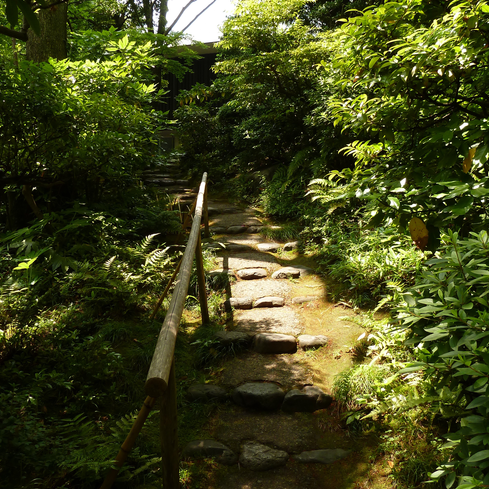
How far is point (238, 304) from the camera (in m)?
4.949
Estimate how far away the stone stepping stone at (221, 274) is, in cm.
538.3
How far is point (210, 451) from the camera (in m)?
2.855
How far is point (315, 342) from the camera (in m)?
4.086
